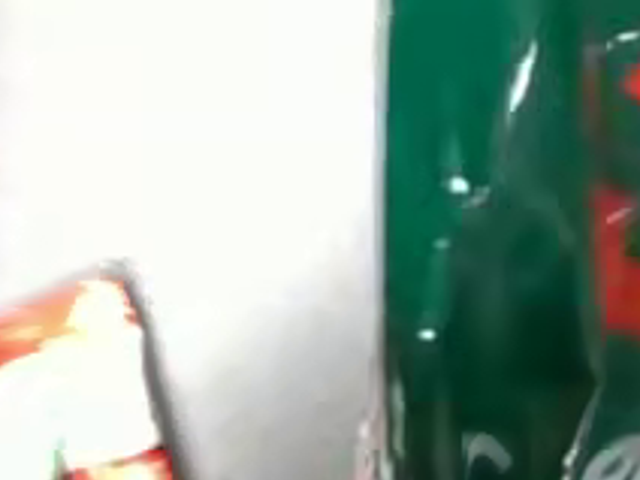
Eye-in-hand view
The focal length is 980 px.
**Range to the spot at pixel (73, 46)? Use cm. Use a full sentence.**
The range from the camera to the spot at pixel (73, 46) is 20.6 cm.

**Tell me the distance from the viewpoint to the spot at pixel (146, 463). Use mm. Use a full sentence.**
The distance from the camera to the spot at pixel (146, 463) is 203 mm.

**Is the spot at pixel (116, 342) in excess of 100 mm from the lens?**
yes

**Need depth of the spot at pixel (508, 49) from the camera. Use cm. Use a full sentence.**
The distance from the camera to the spot at pixel (508, 49) is 19.2 cm.

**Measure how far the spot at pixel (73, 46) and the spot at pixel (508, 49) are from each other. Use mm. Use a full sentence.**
A string stretched from the spot at pixel (73, 46) to the spot at pixel (508, 49) would measure 87 mm.

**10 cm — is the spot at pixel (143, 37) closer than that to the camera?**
no

